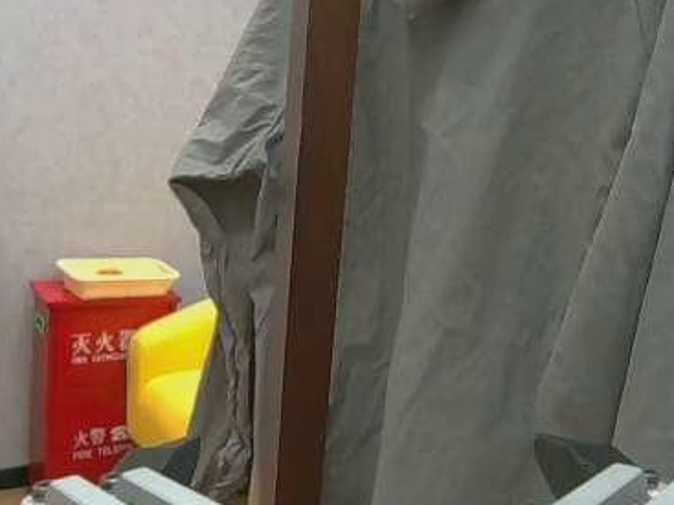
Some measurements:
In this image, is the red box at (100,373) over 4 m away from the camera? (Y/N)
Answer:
N
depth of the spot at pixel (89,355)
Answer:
Somewhere near 1.70 m.
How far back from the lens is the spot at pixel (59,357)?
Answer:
Estimated at 1.67 m.
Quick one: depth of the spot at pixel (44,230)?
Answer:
Roughly 1.87 m from the viewpoint.
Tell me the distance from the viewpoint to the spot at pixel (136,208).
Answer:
Its depth is about 1.99 m.
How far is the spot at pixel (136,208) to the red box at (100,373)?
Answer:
Roughly 0.49 m.
